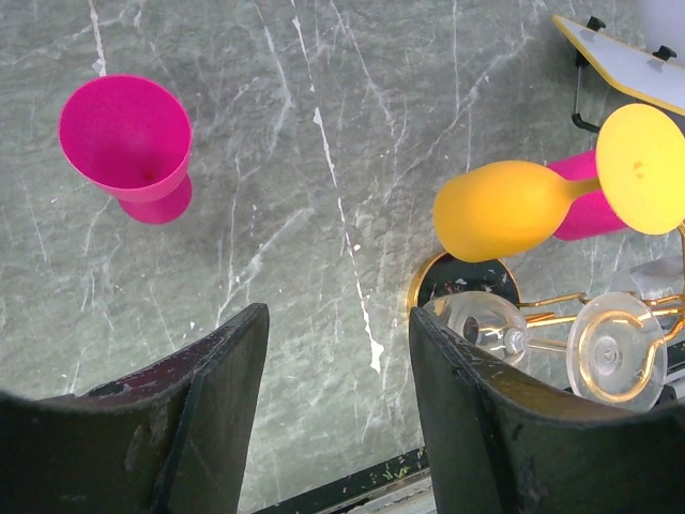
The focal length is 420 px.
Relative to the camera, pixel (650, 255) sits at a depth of 654 mm.
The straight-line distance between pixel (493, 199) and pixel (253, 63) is 334 mm.
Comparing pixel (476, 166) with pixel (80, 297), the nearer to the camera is pixel (80, 297).
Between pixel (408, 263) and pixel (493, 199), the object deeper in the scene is pixel (408, 263).
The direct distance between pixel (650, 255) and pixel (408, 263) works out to 424 mm.
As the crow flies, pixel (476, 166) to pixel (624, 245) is 282 mm.
